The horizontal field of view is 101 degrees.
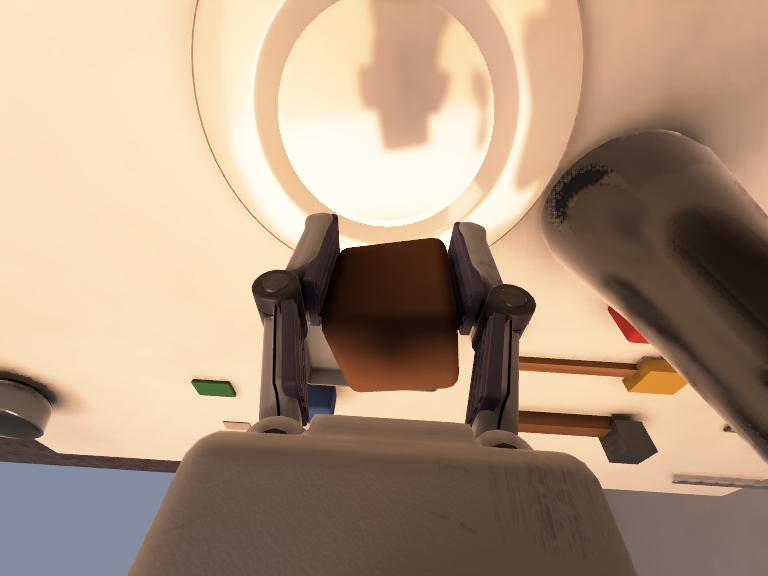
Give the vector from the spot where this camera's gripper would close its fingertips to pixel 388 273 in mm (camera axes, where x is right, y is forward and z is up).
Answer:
(-2, -11, -7)

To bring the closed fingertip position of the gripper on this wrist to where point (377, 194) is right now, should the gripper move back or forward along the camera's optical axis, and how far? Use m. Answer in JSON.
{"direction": "forward", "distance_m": 0.134}

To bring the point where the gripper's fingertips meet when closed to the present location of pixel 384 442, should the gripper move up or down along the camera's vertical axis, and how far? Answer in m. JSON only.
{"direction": "down", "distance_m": 0.040}

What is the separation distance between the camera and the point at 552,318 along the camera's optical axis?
36.9 centimetres

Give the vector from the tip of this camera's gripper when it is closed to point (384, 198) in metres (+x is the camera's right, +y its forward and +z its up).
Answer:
(-0.004, 0.136, 0.064)

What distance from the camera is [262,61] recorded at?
0.666 feet

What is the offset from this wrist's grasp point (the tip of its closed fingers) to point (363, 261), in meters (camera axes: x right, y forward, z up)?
(-0.013, -0.002, -0.002)

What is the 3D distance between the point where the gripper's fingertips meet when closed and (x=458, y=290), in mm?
31

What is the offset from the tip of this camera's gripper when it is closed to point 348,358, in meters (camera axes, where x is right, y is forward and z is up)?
(-0.018, -0.013, -0.040)

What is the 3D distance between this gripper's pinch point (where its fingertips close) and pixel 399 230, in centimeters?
15.9

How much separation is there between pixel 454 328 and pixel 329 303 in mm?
47

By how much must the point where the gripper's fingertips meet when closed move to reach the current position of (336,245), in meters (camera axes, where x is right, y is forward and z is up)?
(-0.025, 0.002, 0.006)

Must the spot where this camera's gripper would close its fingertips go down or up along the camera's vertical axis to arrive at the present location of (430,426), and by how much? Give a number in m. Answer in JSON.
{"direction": "down", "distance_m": 0.040}

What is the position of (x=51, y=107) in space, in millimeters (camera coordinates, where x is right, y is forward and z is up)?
(-251, 240, 136)

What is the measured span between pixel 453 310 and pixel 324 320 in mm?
46

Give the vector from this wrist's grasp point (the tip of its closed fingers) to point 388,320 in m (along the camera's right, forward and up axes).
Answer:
(-0.003, -0.026, -0.024)

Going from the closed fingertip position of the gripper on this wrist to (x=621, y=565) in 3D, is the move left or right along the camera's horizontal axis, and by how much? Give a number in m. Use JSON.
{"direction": "right", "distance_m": 0.028}

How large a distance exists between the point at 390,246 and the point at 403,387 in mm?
61

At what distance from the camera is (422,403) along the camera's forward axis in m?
0.516

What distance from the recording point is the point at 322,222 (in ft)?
0.423
